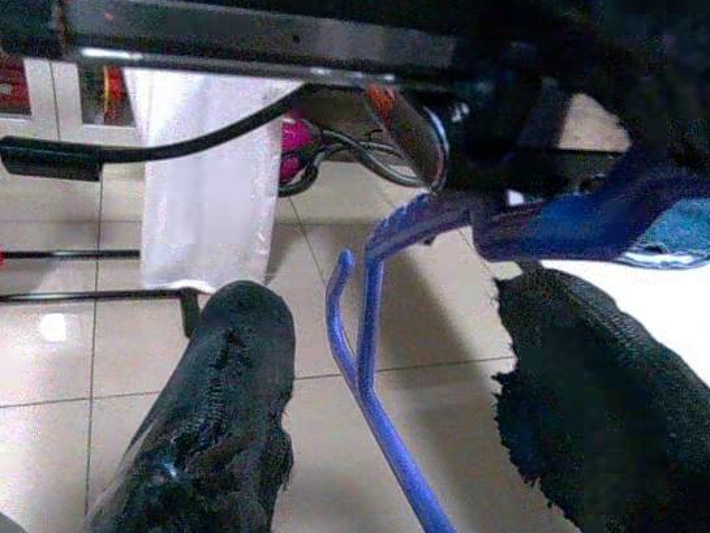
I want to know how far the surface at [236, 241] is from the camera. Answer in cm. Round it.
105 cm
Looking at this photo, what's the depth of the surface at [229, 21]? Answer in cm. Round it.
6 cm
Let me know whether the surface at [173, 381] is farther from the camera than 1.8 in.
Yes
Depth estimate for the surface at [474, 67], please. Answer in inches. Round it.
3 in
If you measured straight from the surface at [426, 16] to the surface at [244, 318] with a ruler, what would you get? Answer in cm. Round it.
5 cm
